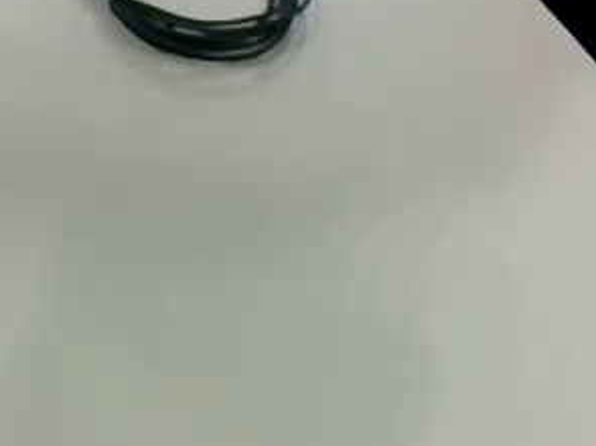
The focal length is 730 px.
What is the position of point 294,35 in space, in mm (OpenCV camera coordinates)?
(0, -135, 517)

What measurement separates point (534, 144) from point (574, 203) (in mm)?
52

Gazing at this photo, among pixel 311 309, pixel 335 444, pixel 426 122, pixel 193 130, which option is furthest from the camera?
pixel 426 122

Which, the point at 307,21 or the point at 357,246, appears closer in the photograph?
the point at 357,246

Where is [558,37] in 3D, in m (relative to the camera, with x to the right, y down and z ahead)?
(0.220, -0.159, 0.582)

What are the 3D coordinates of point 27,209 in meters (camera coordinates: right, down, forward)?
(-0.152, -0.010, 0.395)

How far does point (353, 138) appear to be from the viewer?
0.467 meters

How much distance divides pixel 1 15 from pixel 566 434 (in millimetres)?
462

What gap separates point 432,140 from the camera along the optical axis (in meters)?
0.480

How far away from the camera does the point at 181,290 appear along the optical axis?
0.382m

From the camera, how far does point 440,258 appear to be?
0.425 metres

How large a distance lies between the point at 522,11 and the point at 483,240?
0.258m

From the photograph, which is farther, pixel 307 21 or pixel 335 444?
pixel 307 21

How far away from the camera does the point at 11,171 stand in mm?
409

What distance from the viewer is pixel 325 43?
51.9 cm

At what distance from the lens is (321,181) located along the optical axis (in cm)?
44.2

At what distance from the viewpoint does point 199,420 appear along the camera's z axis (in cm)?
34.2

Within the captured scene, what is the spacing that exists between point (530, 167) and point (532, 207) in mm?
36

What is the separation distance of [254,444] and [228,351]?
5.1cm

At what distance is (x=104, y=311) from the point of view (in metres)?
0.368

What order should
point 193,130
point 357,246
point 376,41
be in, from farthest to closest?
1. point 376,41
2. point 193,130
3. point 357,246

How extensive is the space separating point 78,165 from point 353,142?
0.171m
